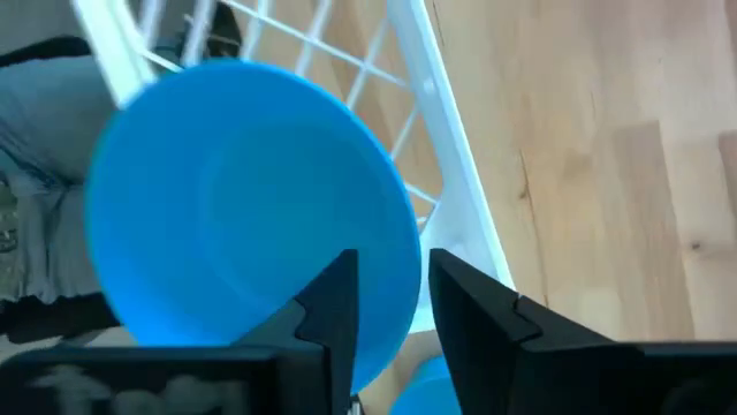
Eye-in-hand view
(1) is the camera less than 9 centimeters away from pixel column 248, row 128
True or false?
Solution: false
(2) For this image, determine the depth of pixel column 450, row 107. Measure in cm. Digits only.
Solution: 13.6
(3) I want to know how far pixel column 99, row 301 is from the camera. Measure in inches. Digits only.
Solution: 25.8
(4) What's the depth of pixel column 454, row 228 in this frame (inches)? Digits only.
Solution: 6.0
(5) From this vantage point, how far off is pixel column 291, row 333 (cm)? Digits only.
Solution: 6.2
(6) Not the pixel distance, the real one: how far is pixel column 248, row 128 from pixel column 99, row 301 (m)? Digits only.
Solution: 0.705
